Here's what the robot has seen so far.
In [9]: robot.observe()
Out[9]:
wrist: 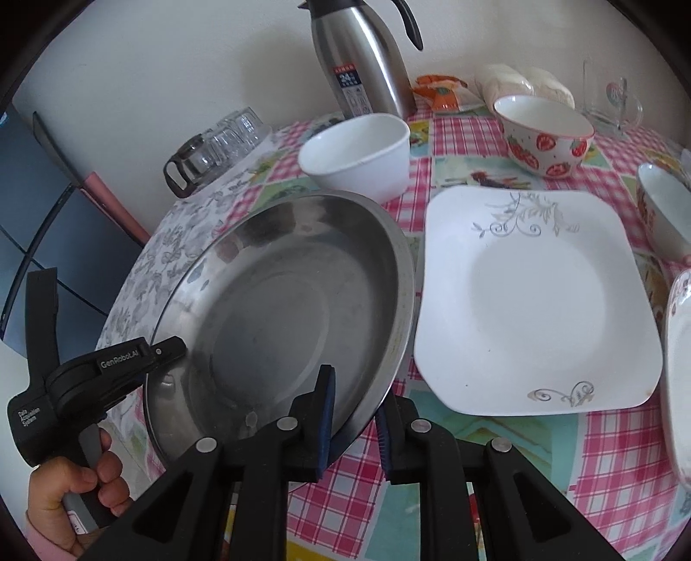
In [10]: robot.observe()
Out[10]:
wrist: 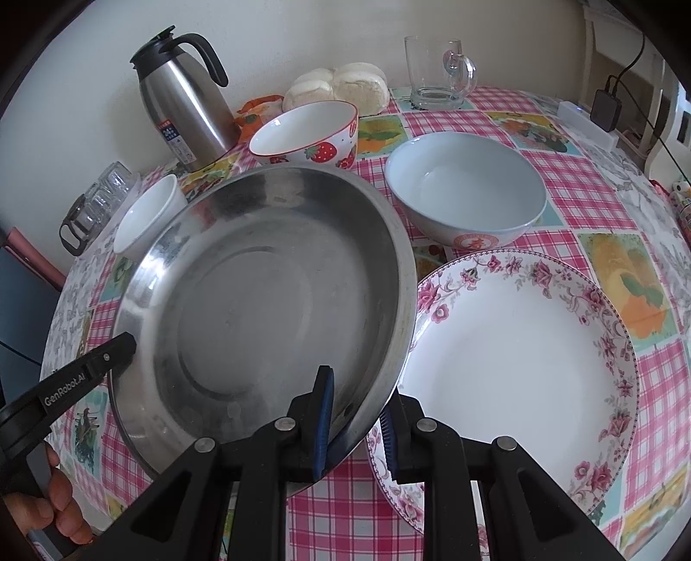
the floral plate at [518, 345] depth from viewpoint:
141 mm.
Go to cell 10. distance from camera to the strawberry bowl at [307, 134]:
248 mm.
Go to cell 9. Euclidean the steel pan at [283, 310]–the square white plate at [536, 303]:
175 mm.
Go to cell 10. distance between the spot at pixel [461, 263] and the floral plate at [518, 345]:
65 mm.
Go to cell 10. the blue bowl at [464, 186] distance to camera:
177 mm.
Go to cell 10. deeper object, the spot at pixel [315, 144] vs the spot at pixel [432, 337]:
The spot at pixel [315, 144].
